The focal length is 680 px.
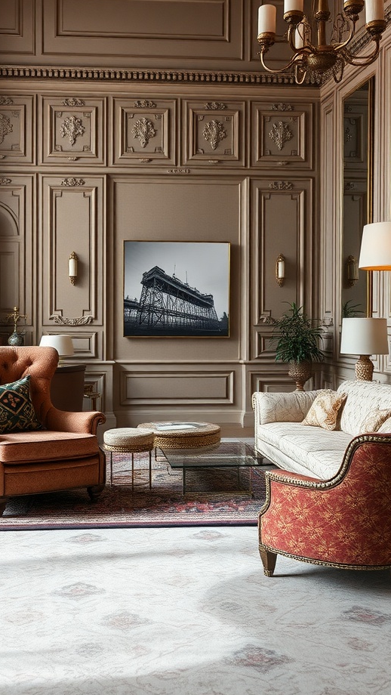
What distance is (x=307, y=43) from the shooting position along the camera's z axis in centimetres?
361

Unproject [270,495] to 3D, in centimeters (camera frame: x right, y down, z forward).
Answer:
(32, 63, 292)

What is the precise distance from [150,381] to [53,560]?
12.2 ft

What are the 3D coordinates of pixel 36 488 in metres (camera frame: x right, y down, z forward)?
(-0.92, 0.81, 3.94)

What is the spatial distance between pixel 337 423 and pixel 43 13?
15.9ft

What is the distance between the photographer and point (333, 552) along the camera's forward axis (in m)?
2.72

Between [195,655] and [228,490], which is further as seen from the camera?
[228,490]

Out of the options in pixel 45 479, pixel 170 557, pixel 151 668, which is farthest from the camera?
pixel 45 479

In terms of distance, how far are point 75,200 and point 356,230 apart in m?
2.71

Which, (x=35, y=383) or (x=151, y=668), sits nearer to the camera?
(x=151, y=668)

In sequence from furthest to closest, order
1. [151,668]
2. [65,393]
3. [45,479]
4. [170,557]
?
[65,393], [45,479], [170,557], [151,668]

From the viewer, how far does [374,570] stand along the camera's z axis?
9.70 ft

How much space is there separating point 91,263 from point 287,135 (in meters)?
2.33

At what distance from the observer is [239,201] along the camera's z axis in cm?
680

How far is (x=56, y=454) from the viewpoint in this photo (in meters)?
3.98

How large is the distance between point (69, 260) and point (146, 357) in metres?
1.22

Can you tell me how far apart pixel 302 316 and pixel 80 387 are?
2310 mm

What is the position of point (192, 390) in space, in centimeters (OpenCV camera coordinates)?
(-3, 43, 680)

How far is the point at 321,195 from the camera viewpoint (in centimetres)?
681

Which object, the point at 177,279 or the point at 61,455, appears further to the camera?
the point at 177,279

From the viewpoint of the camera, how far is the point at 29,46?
6487mm

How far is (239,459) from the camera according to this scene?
4121 millimetres

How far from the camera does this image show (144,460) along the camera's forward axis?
18.0ft
